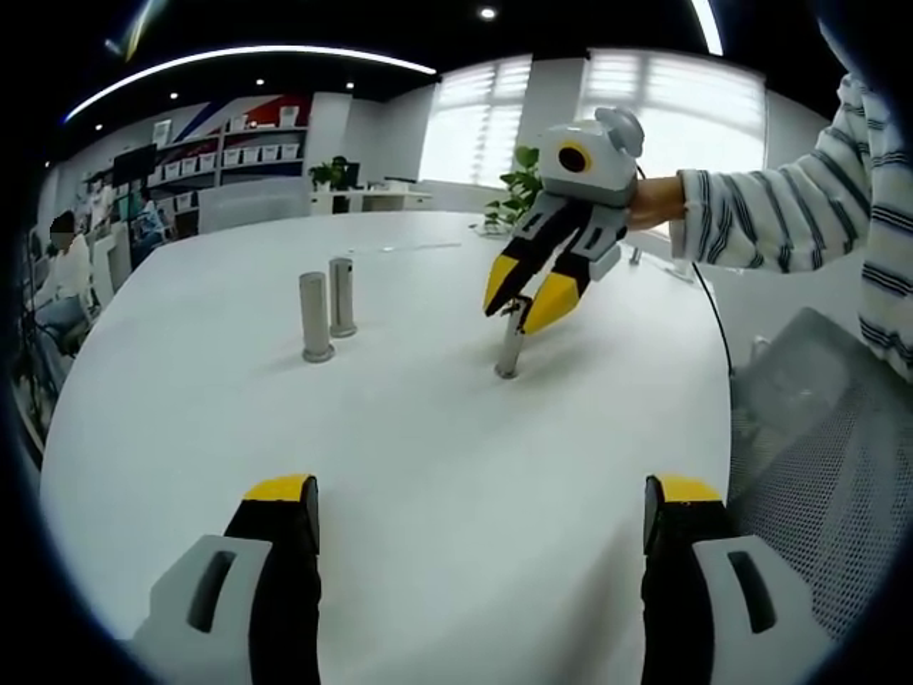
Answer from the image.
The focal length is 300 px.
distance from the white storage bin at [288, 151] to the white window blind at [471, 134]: 299.7 cm
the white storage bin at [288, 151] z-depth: 336.5 cm
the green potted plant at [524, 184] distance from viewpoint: 81.6 cm
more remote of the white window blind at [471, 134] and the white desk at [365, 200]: the white desk
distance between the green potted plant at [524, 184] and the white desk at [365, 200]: 344.7 cm
